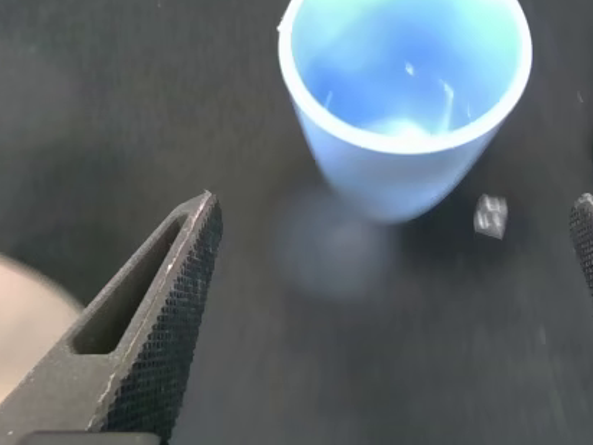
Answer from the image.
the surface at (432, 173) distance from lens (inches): 5.7
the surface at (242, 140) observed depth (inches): 10.0
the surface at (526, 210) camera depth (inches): 8.6
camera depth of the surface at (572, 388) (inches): 7.6
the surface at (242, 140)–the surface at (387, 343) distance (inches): 5.1
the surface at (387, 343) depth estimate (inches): 8.3
